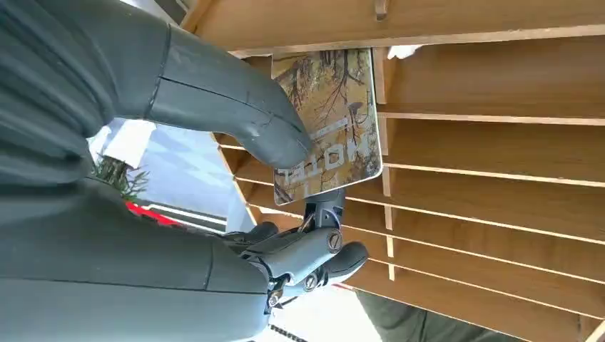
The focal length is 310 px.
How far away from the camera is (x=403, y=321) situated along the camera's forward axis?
684 millimetres

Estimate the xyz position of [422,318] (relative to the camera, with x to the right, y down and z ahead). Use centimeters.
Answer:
(26.9, 32.8, 69.0)

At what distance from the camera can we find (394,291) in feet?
0.85

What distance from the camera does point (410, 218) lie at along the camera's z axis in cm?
20.2

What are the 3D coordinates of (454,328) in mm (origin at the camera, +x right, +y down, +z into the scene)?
(340, 350, 685)

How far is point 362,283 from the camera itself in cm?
27.2

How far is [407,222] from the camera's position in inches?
7.92

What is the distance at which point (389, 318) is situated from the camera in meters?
0.69

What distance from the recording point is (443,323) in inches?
27.10

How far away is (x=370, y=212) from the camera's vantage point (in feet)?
0.70

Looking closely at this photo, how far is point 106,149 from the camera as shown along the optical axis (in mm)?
2636

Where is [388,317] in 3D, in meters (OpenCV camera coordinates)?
(0.192, 0.325, 0.690)
